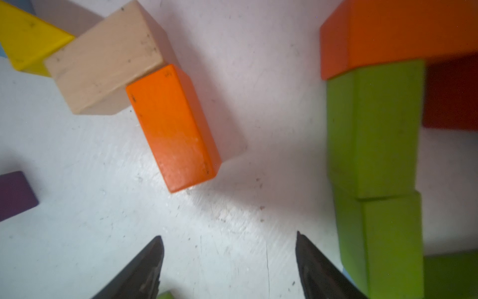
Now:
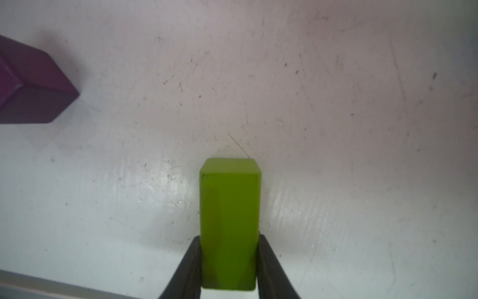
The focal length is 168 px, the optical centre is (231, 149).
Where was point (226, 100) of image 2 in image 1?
[140, 246]
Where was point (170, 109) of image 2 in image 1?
[99, 238]
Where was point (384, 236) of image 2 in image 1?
out of view
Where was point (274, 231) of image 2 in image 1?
out of view
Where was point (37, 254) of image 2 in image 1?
out of view
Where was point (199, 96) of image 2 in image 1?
[121, 238]
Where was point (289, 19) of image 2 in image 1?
[196, 214]
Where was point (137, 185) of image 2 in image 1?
[65, 274]
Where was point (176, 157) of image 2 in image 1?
[97, 267]
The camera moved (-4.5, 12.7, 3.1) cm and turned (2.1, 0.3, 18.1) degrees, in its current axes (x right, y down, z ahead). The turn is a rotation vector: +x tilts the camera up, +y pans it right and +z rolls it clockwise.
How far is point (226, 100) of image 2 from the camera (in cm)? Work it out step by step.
Same point in image 1: (140, 246)
Lens distortion: small, but non-square pixels can throw off triangulation
Depth by eye: about 10.3 cm
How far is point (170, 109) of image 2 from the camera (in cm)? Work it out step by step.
Same point in image 1: (99, 238)
Lens distortion: small, but non-square pixels can throw off triangulation
Depth by eye: about 10.4 cm
